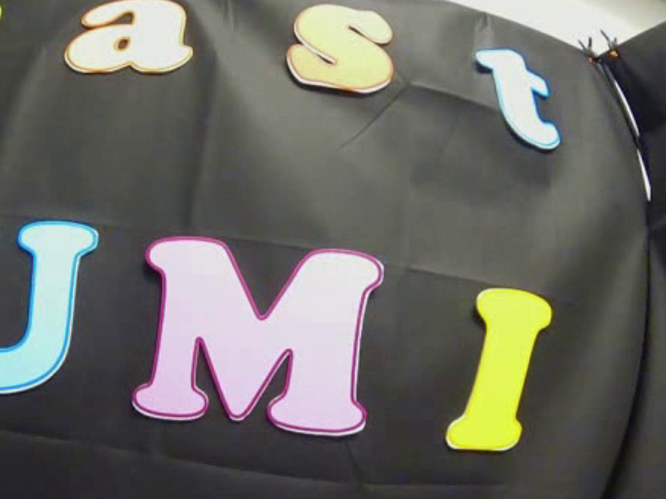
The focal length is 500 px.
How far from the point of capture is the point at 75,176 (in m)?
0.539

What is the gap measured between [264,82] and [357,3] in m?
0.245

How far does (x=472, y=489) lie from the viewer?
576 millimetres

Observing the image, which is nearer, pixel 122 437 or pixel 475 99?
pixel 122 437

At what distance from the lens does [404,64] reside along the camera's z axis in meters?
0.669

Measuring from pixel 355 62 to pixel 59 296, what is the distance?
0.526 metres

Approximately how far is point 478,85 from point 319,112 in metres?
0.265

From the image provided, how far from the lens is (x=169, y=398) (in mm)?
512

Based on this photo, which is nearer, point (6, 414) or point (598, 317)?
point (6, 414)

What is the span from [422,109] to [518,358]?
0.392 metres

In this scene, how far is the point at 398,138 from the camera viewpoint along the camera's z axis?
2.080ft

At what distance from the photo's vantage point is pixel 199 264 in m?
0.540

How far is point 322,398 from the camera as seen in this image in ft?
1.812

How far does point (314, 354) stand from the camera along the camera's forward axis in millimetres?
558

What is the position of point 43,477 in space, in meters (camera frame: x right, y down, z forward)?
(-0.338, 0.304, 0.457)

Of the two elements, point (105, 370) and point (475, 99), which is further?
point (475, 99)

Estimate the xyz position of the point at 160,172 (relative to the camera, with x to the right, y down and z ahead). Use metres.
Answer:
(-0.195, -0.110, 0.555)

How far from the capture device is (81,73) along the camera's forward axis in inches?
22.18

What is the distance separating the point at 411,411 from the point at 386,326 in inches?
4.89

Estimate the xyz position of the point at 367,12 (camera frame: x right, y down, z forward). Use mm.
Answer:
(78, -416, 680)

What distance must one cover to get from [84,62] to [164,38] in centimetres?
11.3
